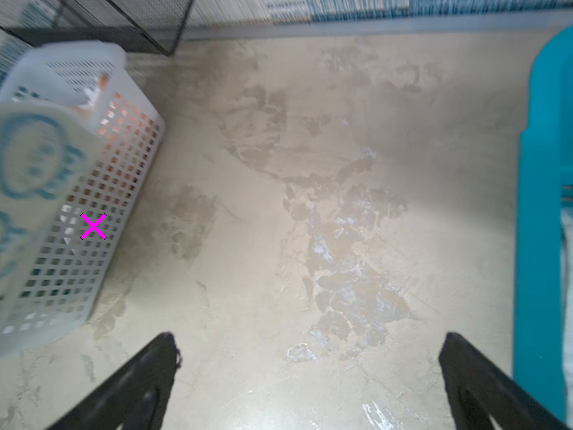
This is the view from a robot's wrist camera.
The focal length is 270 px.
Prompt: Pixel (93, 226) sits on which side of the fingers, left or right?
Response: Left

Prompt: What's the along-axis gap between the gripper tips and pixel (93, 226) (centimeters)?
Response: Approx. 21.2 cm

